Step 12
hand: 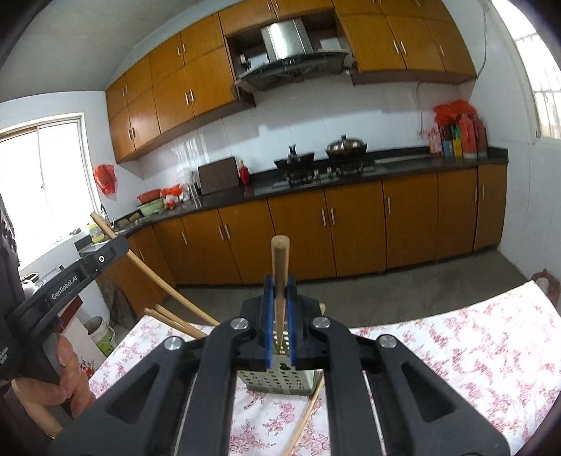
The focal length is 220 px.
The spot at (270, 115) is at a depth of 5.6 ft.
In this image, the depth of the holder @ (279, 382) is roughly 0.9 ft.
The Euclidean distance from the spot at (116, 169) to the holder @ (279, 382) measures 8.4 ft.
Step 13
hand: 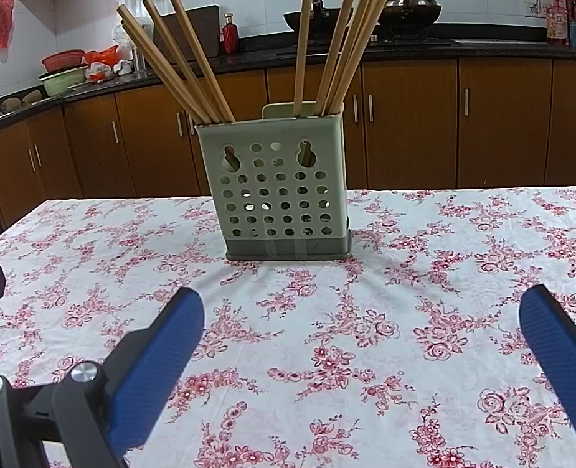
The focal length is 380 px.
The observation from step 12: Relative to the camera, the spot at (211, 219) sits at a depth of 5.1 ft.
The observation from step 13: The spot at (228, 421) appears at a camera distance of 0.7 ft.
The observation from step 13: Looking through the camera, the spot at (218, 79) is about 4.8 ft away.
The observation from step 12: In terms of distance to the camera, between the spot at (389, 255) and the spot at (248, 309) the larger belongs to the spot at (389, 255).
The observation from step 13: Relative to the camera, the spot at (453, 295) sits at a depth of 1.0 ft.
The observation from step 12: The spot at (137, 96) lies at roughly 4.8 ft from the camera.
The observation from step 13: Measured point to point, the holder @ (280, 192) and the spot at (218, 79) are 4.2 ft apart.
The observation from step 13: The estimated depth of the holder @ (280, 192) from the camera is 1.1 ft.
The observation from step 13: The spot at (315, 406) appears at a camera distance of 0.7 ft.
